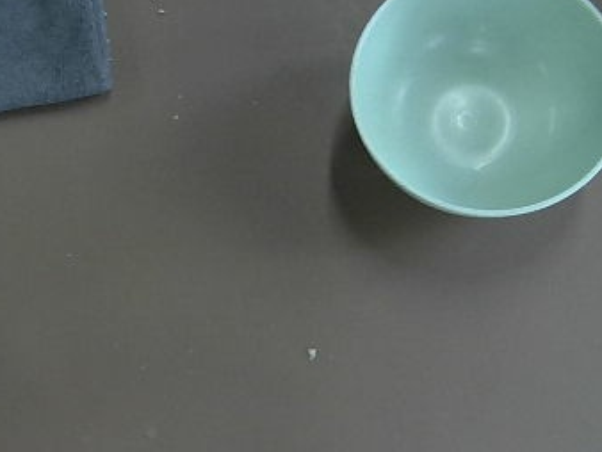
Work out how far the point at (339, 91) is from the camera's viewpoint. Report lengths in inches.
18.7
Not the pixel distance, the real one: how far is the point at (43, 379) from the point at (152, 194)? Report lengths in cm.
12.0
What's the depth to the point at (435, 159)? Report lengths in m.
0.454
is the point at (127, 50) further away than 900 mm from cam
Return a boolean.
False
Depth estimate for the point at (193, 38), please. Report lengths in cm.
48.6
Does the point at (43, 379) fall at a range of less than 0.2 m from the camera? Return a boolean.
False
